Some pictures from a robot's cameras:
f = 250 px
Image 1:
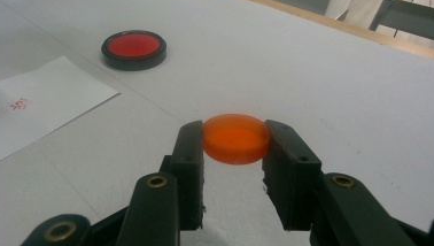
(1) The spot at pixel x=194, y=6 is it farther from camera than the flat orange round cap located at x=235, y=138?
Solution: Yes.
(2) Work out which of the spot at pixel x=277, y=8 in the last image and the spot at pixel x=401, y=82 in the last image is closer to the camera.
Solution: The spot at pixel x=401, y=82 in the last image.
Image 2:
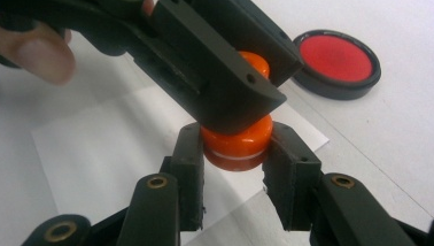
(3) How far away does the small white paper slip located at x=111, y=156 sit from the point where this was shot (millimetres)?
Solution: 140 mm.
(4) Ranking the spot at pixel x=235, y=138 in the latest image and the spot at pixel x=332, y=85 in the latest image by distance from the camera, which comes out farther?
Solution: The spot at pixel x=332, y=85 in the latest image.
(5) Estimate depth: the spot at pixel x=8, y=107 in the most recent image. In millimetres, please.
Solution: 154 mm.
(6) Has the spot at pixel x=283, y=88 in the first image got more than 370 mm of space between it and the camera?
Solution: No.
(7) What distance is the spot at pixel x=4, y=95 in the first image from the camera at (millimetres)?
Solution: 215 mm.
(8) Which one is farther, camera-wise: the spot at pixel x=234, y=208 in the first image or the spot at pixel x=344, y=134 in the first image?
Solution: The spot at pixel x=344, y=134 in the first image.
